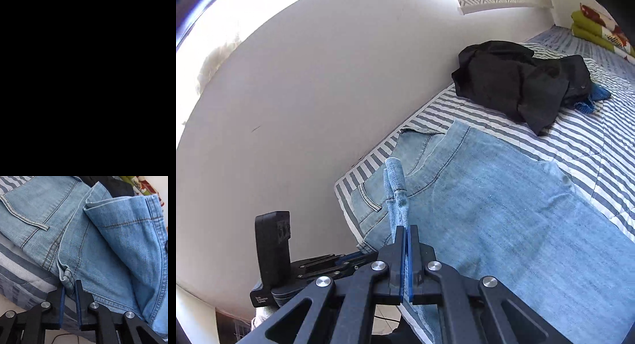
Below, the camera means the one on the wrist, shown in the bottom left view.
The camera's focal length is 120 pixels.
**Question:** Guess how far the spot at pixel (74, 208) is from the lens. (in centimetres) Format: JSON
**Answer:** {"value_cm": 18.1}

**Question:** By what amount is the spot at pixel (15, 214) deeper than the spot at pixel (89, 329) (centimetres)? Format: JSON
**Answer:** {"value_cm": 6.1}

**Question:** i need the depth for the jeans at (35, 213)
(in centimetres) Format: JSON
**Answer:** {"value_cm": 14.7}

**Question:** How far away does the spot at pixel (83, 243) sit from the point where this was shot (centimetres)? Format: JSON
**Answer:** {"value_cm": 16.1}

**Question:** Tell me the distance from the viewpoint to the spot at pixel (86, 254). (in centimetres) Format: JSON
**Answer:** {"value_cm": 15.9}

